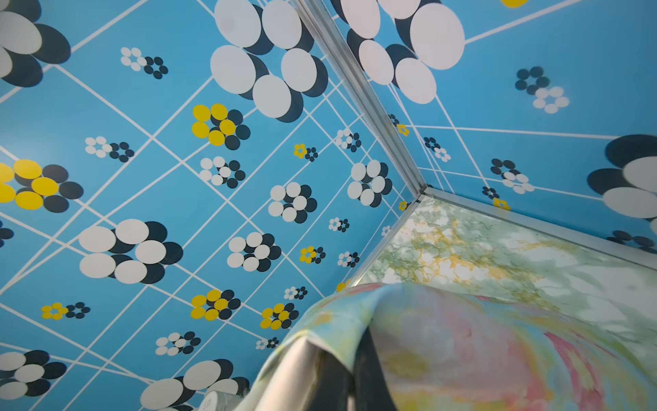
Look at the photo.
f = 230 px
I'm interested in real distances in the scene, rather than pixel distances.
1. need distance the point at (x=269, y=93) to the point at (x=305, y=206)
Approximately 24.6 centimeters.
2. need distance the point at (x=484, y=241) to the point at (x=204, y=175)
Approximately 57.4 centimeters.
3. need distance the point at (x=289, y=86) to the point at (x=281, y=24)
Approximately 10.2 centimeters.
4. The point at (x=305, y=206) — depth?
Approximately 56.4 centimeters.
5. What is the depth value of the point at (x=269, y=93)?
Approximately 46.3 centimeters.
